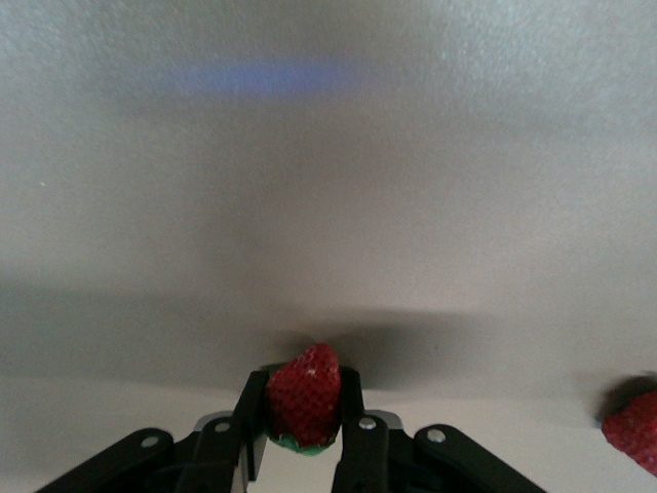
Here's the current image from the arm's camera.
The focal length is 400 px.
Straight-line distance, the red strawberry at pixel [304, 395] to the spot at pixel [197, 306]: 0.050 m.
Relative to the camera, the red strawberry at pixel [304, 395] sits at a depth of 0.132 m.
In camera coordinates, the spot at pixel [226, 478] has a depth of 0.088 m.
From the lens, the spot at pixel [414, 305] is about 0.138 m away.
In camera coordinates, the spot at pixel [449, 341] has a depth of 0.145 m.
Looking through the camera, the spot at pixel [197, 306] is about 0.143 m away.
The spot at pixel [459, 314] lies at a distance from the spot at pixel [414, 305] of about 0.016 m.
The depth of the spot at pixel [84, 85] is 0.109 m.
